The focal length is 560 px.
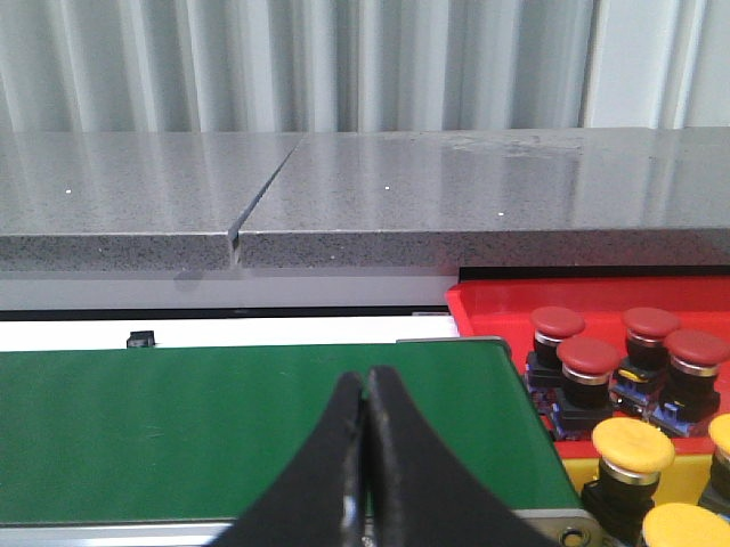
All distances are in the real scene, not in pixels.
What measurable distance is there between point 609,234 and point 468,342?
8.53 inches

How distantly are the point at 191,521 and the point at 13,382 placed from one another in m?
0.174

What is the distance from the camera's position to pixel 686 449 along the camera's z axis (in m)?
0.329

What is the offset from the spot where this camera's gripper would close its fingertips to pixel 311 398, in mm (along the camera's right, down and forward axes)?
(-34, 47, 205)

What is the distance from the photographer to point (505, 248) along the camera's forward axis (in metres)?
0.517

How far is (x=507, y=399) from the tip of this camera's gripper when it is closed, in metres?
0.221

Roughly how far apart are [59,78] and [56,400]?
90.6cm

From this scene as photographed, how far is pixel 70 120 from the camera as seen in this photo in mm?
1062

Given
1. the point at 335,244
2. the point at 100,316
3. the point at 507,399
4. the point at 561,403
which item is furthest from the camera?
the point at 100,316

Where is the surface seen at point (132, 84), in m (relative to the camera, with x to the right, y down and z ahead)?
(-0.430, -0.322, 1.025)

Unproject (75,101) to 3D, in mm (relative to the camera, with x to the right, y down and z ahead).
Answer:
(-534, -290, 1026)

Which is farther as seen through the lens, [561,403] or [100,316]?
[100,316]

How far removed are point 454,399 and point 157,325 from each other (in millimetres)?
343

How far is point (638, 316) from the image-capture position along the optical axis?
1.282 ft

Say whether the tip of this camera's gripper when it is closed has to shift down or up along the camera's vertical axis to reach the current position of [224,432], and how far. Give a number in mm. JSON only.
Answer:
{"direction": "down", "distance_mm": 58}

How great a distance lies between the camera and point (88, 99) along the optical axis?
102.5cm

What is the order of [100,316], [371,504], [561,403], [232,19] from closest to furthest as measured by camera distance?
[371,504], [561,403], [100,316], [232,19]

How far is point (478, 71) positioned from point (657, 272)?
61.0cm

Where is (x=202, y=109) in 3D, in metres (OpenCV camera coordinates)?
(-0.306, -0.278, 1.029)

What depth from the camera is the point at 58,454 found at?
0.282 m

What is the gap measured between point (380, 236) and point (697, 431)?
28.5 cm

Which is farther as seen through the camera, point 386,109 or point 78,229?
point 386,109

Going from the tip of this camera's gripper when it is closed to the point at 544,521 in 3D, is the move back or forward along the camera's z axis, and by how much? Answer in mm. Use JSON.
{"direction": "forward", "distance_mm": 123}

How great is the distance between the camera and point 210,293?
0.556m

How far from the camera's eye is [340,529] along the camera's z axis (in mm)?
63

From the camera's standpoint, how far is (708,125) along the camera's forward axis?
1.014m
